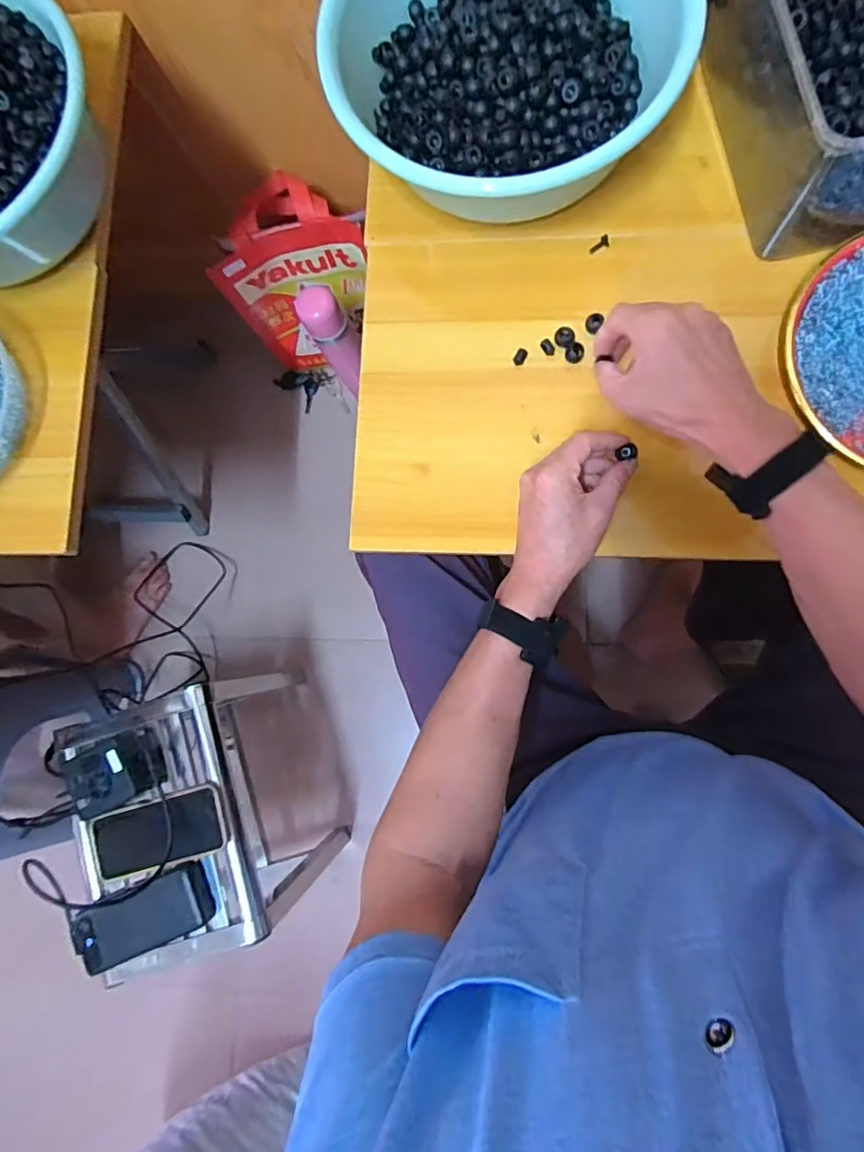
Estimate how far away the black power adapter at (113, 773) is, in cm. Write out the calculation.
Opposite edges: (66, 788), (163, 754)
Actual size ~ 12.1 cm
Apparent size = sqrt((163 - 66)**2 + (788 - 754)**2) = 103 px
Focal length ~ 550 px
Depth = focal length * actual size / apparent size = 550 * 12.1 / 103 = 64.6 cm
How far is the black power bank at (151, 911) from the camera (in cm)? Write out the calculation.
Opposite edges: (74, 949), (210, 889)
Actual size ~ 16.6 cm
Apparent size = sqrt((210 - 74)**2 + (949 - 889)**2) = 149 px
Depth = focal length * actual size / apparent size = 550 * 16.6 / 149 = 61.3 cm
